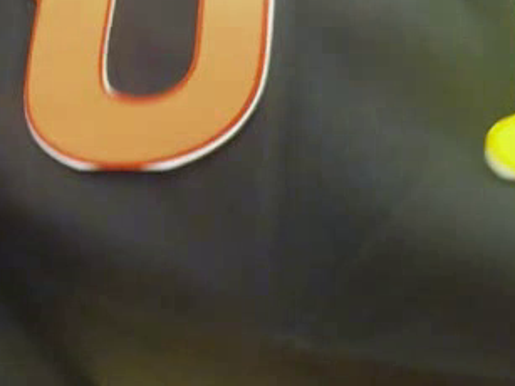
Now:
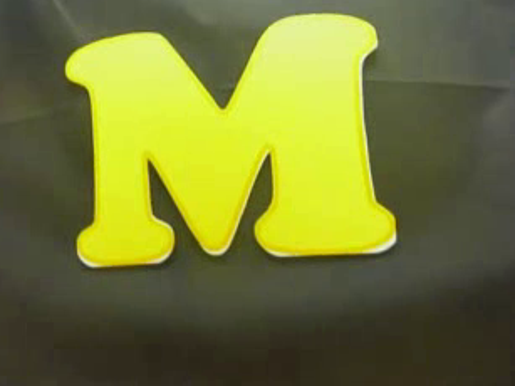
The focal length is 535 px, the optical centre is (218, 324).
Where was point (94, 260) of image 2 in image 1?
[512, 168]
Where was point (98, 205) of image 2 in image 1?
out of view
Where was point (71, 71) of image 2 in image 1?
out of view
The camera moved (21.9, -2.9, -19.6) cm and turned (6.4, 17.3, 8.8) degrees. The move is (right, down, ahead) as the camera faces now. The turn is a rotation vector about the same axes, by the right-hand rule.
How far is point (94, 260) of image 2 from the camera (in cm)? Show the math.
Match in image 1: (512, 168)
Lens distortion: too large to triangulate
Estimated depth ≈ 58.2 cm
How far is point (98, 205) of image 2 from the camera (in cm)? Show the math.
Match in image 1: out of view, so can't triangulate
Estimated depth ≈ 56.8 cm
